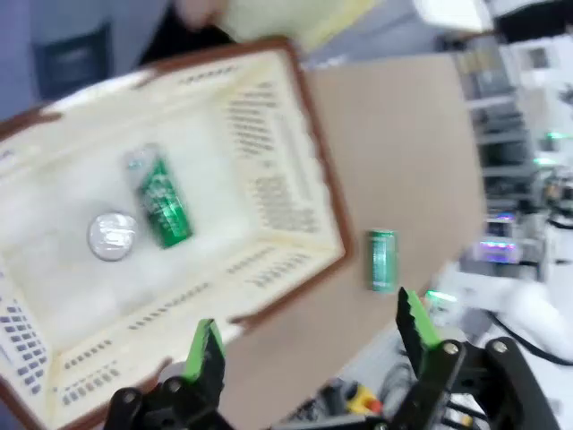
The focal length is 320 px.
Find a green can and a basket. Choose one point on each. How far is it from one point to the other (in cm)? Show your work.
Green can: pixel (382, 239), depth ~ 63.3 cm
Basket: pixel (92, 327), depth ~ 37.6 cm
Gap across the image ~ 47.4 cm
Depth gap = 63.3 - 37.6 = 25.7 cm
Total distance = sqrt(gap across the image**2 + depth gap**2) = sqrt(47.4**2 + 25.7**2) = 53.9 cm
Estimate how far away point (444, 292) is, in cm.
100.5
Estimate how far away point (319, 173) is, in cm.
34.0
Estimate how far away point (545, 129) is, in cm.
206.8
